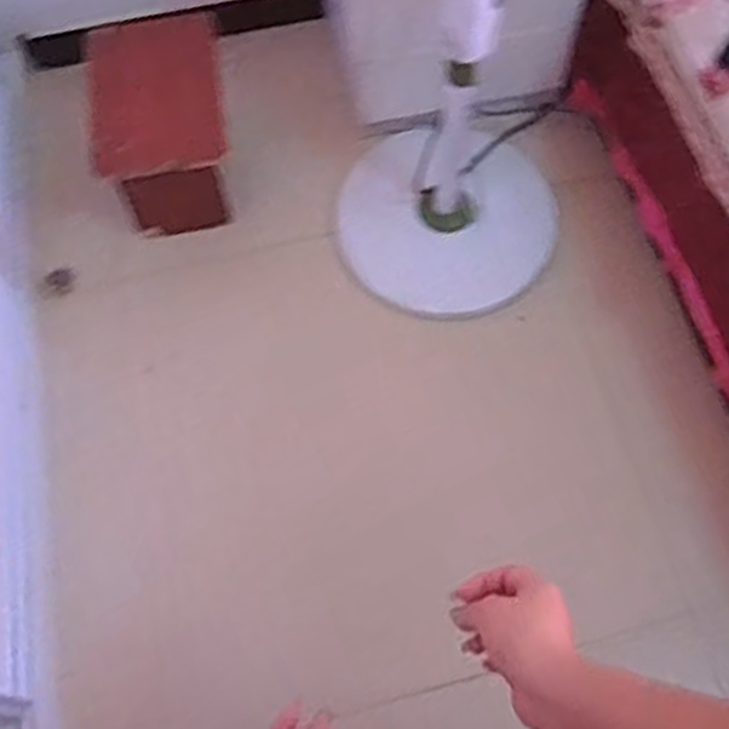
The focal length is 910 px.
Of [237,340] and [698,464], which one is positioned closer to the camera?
[698,464]

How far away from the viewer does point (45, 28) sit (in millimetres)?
1795

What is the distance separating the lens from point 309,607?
1822 mm

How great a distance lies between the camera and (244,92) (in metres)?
1.71

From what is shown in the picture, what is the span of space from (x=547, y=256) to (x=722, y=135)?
0.51 meters

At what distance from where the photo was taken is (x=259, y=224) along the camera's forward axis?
179.0 cm

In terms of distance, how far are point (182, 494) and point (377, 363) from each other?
443 millimetres

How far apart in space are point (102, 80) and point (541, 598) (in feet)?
4.12

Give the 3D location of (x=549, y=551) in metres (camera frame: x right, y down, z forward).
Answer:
(0.344, 0.330, 1.765)

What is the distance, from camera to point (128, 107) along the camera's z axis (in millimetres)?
1566

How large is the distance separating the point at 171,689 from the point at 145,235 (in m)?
0.80

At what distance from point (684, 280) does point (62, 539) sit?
3.837 feet

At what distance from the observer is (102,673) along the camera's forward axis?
5.491 feet

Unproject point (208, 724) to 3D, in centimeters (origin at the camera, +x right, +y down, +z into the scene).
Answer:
(-26.8, 60.7, 174.9)

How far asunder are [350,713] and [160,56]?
124.5 centimetres

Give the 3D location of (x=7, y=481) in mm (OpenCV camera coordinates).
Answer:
(-530, 160, 1440)

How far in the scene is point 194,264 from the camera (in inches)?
70.51

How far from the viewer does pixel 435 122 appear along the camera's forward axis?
63.15 inches

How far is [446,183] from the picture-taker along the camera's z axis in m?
1.67
